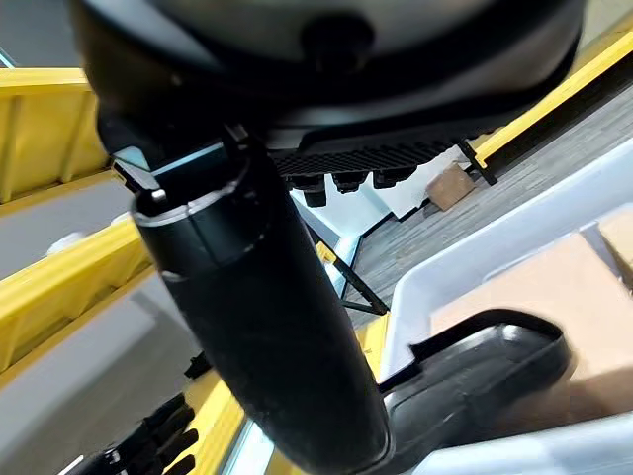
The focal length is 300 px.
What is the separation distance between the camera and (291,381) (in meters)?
0.072

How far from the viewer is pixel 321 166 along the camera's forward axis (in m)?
0.085

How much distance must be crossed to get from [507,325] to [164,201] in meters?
0.470

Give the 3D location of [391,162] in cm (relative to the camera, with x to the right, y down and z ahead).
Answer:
(2.2, -2.4, 8.5)

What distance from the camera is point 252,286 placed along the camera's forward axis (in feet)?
0.202

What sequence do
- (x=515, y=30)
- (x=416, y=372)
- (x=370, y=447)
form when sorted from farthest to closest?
1. (x=416, y=372)
2. (x=370, y=447)
3. (x=515, y=30)

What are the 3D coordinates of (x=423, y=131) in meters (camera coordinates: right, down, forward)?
(0.023, -0.025, 0.063)

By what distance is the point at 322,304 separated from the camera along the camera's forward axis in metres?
0.072

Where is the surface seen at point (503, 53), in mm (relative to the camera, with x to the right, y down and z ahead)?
(30, -31, 47)

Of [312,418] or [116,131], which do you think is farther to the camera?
[312,418]

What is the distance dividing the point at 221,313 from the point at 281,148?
3.7 centimetres

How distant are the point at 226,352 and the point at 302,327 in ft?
0.059

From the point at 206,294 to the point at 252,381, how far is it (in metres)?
0.025

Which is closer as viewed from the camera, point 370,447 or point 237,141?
point 237,141

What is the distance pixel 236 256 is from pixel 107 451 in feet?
1.221

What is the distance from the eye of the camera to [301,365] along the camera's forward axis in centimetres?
7.1

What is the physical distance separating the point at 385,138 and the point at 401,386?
45.3 centimetres

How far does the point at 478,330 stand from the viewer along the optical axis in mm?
433

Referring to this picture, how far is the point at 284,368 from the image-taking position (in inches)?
2.77

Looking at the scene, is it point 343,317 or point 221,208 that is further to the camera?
point 343,317

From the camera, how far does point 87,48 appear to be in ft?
0.143

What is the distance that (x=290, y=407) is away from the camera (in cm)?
7.4

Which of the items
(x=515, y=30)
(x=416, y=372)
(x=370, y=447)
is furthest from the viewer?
(x=416, y=372)
